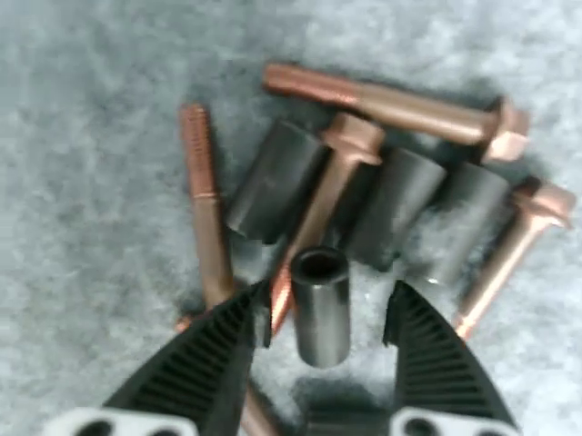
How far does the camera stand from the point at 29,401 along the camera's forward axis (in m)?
0.150

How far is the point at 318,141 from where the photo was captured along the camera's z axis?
0.115 metres

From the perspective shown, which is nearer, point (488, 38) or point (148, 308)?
point (488, 38)

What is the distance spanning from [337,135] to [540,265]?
0.078 meters

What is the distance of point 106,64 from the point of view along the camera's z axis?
0.414 ft

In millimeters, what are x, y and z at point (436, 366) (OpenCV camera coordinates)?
(30, 33, 91)

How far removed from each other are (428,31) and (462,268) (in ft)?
0.228

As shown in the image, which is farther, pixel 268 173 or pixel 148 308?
pixel 148 308

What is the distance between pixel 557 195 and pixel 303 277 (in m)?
0.074

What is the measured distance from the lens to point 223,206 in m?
0.130

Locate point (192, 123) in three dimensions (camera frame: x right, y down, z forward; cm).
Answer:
(-3.3, -2.8, 12.3)

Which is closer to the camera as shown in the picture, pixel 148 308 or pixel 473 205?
pixel 473 205

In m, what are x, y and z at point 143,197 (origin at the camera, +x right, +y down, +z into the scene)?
(-0.052, -0.007, 0.133)

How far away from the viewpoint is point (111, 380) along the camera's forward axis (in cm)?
14.6

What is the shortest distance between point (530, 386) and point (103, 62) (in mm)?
173

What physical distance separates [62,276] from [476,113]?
0.462 ft

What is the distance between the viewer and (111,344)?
0.143 meters

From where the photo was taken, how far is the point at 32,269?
0.459ft

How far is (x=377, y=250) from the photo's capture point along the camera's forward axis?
0.117m

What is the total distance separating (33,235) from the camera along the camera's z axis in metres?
0.138

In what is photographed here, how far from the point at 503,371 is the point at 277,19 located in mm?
134
